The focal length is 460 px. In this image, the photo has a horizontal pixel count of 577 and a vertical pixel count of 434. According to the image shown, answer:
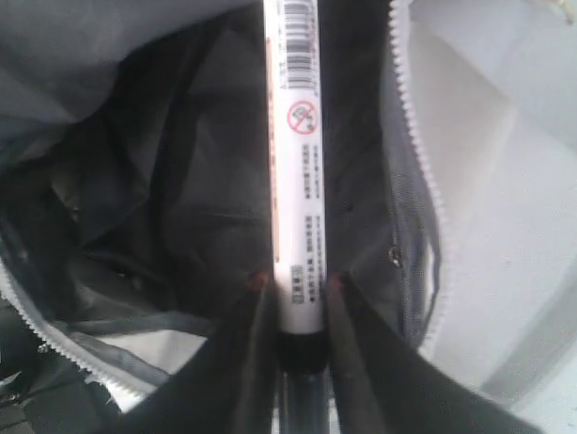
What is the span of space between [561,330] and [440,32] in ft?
0.606

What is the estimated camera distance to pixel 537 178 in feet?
0.855

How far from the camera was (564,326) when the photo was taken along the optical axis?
25.6 cm

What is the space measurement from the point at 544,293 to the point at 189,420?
0.251m

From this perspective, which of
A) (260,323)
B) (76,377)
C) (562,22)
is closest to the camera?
(260,323)

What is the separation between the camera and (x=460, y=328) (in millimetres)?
282

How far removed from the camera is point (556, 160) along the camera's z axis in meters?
0.256

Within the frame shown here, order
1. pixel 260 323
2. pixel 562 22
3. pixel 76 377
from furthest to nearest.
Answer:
pixel 76 377, pixel 562 22, pixel 260 323

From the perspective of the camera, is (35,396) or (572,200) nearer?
(572,200)

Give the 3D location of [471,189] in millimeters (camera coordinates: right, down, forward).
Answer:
(109, -16, 278)

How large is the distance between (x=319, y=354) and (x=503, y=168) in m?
0.204

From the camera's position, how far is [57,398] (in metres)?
0.467

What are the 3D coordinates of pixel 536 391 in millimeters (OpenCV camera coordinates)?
(137, 96, 263)

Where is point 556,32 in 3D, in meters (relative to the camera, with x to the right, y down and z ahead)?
(0.147, -0.101, 0.253)

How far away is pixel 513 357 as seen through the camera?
0.882 ft

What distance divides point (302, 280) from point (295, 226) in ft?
0.044

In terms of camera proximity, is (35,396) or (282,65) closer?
(282,65)

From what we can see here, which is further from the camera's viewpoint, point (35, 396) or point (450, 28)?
point (35, 396)

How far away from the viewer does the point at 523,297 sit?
26.5cm

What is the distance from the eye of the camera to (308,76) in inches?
4.67

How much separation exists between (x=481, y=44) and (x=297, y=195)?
0.701 ft

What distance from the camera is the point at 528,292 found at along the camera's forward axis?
0.264 metres

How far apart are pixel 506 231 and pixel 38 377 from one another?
0.452m
